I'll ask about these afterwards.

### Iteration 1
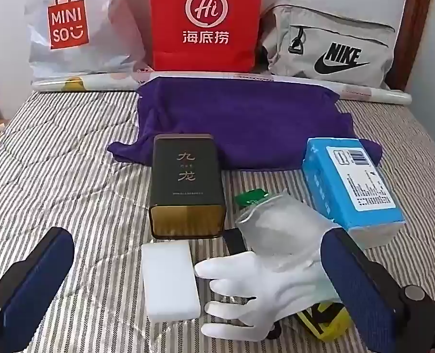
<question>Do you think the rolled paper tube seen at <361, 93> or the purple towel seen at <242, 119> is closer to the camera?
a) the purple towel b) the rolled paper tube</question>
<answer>a) the purple towel</answer>

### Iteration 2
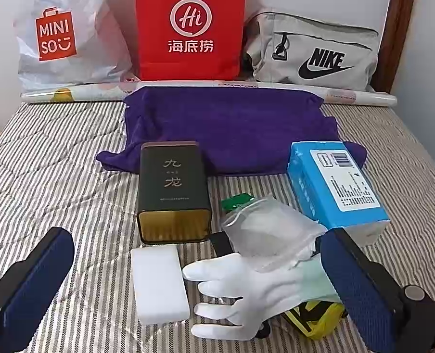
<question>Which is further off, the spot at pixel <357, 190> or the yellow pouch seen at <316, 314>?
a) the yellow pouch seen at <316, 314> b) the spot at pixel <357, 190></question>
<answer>b) the spot at pixel <357, 190></answer>
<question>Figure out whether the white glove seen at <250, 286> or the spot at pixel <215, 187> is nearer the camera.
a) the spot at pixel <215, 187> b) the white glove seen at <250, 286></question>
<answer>b) the white glove seen at <250, 286></answer>
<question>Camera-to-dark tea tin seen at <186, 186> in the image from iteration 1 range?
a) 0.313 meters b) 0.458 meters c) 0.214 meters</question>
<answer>a) 0.313 meters</answer>
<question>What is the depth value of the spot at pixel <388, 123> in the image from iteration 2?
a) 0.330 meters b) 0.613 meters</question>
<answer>b) 0.613 meters</answer>

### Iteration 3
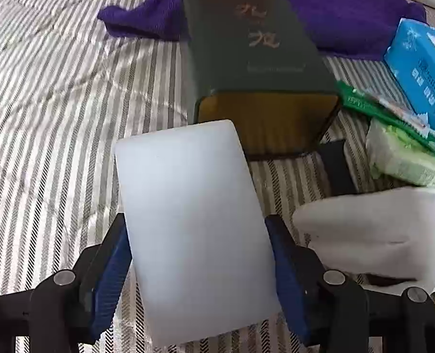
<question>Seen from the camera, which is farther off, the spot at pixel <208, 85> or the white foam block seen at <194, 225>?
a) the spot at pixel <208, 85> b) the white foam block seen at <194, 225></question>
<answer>a) the spot at pixel <208, 85></answer>

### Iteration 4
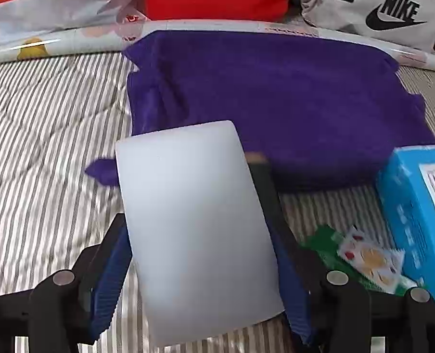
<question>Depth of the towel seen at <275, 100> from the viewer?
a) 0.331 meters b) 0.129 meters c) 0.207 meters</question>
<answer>a) 0.331 meters</answer>
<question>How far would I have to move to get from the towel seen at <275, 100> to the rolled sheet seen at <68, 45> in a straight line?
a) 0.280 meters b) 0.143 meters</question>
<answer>a) 0.280 meters</answer>
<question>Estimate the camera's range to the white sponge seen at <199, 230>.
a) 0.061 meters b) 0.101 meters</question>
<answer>b) 0.101 meters</answer>

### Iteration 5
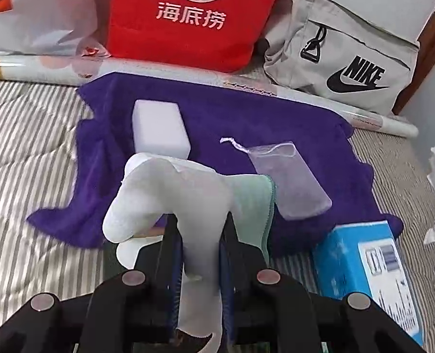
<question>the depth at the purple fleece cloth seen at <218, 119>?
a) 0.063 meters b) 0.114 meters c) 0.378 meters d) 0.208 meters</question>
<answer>c) 0.378 meters</answer>
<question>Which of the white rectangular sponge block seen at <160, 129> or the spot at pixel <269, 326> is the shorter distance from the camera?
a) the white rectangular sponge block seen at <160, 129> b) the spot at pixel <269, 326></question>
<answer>b) the spot at pixel <269, 326></answer>
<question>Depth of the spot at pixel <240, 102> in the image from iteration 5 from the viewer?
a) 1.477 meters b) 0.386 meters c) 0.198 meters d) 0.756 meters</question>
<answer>b) 0.386 meters</answer>
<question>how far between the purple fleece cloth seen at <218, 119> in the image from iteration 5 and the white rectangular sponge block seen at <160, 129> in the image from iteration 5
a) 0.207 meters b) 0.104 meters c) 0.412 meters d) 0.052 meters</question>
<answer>b) 0.104 meters</answer>
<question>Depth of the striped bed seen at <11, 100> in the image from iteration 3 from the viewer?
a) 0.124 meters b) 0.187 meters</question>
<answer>b) 0.187 meters</answer>
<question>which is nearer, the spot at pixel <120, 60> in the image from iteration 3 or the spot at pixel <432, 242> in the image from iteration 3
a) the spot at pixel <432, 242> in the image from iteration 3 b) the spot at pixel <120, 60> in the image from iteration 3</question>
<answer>a) the spot at pixel <432, 242> in the image from iteration 3</answer>
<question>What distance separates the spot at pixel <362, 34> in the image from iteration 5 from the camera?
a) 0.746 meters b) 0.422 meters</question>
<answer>b) 0.422 meters</answer>
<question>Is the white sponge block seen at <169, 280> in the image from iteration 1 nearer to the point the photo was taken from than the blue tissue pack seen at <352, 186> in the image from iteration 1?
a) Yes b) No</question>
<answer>a) Yes</answer>
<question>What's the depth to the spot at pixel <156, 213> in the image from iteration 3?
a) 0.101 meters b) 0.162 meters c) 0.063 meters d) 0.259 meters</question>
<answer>a) 0.101 meters</answer>
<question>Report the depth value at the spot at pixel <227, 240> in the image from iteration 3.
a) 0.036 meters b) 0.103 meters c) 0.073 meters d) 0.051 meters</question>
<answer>b) 0.103 meters</answer>
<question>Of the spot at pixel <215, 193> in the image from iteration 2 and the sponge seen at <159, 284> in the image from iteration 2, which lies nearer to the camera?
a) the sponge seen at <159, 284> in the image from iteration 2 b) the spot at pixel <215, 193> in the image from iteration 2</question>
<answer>a) the sponge seen at <159, 284> in the image from iteration 2</answer>
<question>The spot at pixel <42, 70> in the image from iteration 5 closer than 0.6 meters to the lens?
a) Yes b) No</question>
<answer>a) Yes</answer>
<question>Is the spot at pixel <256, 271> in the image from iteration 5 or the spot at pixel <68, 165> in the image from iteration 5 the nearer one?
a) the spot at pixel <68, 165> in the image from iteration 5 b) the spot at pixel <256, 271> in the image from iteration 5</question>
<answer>b) the spot at pixel <256, 271> in the image from iteration 5</answer>
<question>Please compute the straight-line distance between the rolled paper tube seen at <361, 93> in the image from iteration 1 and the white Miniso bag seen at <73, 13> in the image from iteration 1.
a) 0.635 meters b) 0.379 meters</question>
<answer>a) 0.635 meters</answer>
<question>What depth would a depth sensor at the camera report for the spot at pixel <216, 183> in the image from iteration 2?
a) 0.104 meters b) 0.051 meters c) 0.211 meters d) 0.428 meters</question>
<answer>d) 0.428 meters</answer>
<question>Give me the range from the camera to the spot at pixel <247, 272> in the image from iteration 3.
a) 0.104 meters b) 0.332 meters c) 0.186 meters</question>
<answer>a) 0.104 meters</answer>
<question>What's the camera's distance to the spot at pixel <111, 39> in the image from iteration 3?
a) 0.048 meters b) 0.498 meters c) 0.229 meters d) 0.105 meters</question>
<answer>c) 0.229 meters</answer>
